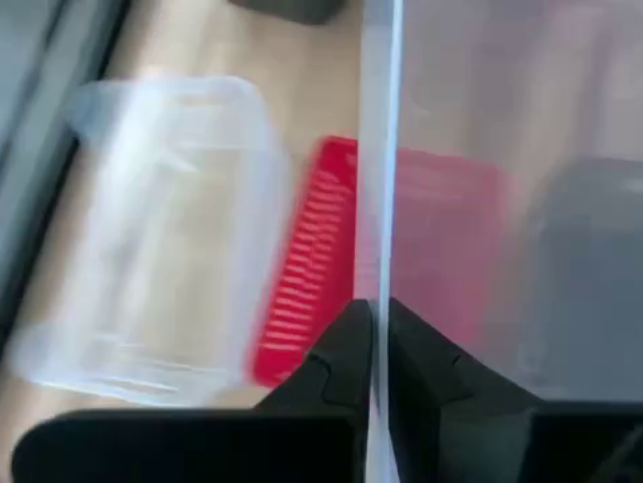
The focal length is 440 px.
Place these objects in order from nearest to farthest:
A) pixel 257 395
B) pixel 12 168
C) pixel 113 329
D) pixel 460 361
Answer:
pixel 460 361 → pixel 257 395 → pixel 113 329 → pixel 12 168

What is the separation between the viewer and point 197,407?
31.7cm

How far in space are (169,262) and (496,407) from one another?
1.074 ft

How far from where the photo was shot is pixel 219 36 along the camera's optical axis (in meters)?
0.384

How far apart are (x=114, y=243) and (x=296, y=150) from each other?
0.567 ft

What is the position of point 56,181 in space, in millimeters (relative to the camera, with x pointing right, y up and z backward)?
(-234, 53, -390)

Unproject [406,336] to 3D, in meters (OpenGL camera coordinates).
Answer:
(0.016, -0.018, -0.082)

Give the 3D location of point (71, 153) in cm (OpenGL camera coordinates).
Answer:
(-22.5, 7.9, -39.7)

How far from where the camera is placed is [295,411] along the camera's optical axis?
0.035 m

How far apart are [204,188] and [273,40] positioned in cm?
13.7

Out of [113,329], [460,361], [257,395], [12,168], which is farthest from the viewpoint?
[12,168]

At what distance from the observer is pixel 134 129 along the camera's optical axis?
1.275 feet

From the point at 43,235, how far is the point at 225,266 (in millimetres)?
180

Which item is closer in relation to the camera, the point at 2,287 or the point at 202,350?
the point at 202,350

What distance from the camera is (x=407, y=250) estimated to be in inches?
9.05

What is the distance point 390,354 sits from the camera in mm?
83

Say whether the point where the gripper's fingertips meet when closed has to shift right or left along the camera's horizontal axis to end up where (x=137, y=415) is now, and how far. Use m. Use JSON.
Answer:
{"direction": "left", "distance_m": 0.029}

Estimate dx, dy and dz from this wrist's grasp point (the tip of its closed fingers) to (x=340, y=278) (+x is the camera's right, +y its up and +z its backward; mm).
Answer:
(-3, -1, -137)

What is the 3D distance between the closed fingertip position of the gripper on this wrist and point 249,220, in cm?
24.2

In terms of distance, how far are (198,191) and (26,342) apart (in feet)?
0.647

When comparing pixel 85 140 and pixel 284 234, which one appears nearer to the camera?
pixel 284 234

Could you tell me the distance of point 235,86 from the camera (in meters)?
0.368

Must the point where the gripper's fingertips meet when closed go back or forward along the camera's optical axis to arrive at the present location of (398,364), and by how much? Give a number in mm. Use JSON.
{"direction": "back", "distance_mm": 30}

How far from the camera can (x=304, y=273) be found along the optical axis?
0.243 m

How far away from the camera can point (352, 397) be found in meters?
0.060

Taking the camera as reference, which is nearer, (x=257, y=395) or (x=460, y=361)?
(x=460, y=361)
